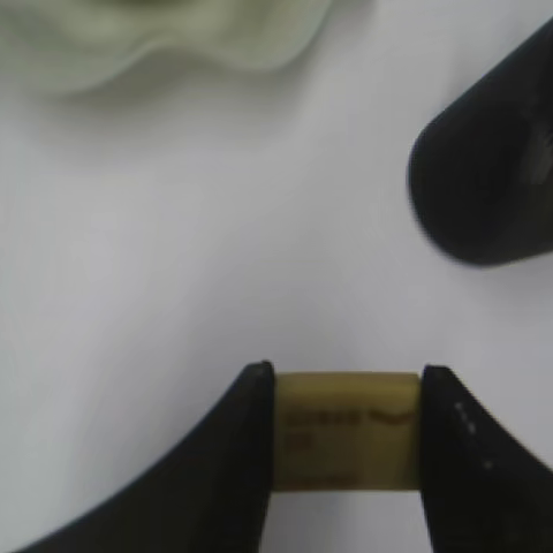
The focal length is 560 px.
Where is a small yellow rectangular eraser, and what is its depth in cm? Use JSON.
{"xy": [346, 425], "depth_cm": 10.1}
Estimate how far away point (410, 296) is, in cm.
23.7
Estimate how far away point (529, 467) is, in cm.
8.0
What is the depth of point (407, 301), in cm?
23.6
